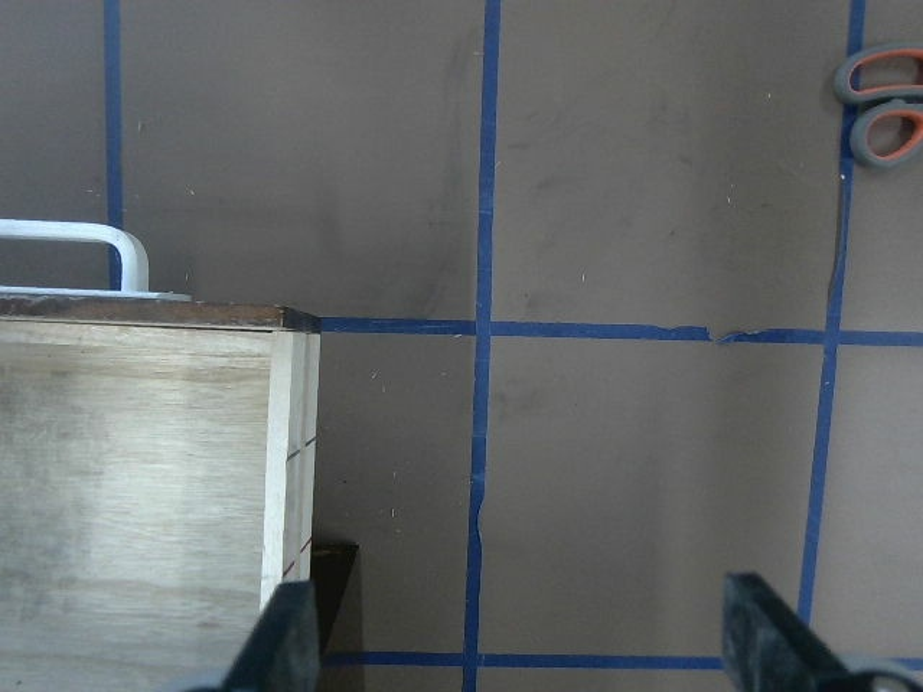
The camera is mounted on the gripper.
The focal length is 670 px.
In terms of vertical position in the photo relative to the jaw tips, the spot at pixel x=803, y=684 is further down.
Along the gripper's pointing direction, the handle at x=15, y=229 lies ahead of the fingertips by 5.9 inches.
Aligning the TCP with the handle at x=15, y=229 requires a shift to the left.
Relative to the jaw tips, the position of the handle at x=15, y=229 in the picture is higher.
